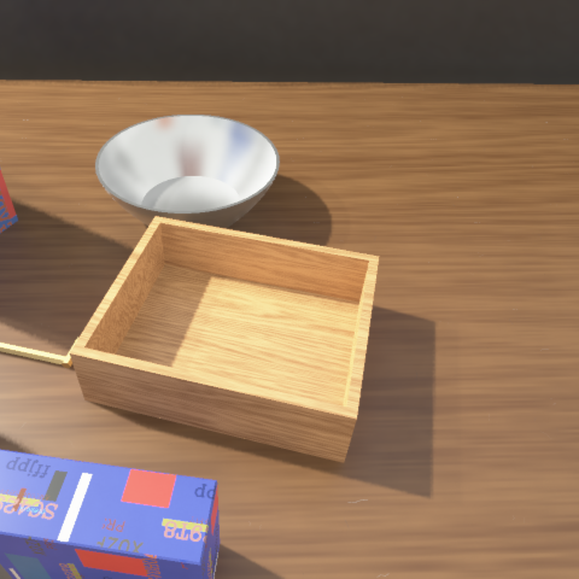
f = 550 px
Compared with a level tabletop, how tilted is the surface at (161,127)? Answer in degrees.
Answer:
67
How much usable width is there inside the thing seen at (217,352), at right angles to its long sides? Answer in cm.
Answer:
13
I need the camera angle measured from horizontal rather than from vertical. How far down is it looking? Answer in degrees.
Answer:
45
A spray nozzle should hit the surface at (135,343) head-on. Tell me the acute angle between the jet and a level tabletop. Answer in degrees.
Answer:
90
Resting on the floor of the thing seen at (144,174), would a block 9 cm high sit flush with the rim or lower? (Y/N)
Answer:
N
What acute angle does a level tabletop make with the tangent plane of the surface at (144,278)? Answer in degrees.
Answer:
90
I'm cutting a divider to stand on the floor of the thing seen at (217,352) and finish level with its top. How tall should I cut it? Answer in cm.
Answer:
4
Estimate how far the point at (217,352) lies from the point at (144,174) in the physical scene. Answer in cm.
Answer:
22
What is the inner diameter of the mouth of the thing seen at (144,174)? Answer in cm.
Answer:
15
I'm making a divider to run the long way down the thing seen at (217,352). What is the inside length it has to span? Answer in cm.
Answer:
16
